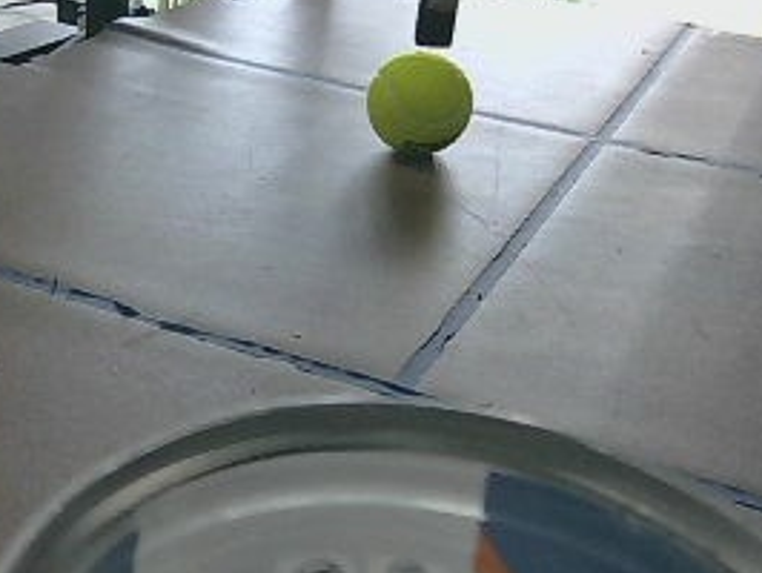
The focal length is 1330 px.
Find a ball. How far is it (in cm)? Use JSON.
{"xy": [422, 98], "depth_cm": 82.8}
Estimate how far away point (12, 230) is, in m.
0.70
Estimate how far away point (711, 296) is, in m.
0.69
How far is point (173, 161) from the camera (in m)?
0.81
